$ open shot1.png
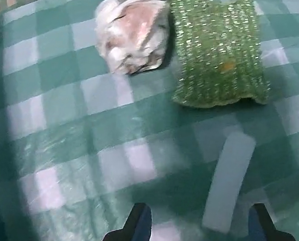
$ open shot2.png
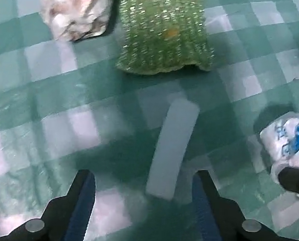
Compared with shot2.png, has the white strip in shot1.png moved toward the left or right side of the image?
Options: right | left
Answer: right
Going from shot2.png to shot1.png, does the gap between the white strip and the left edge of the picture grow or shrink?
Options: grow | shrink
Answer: grow
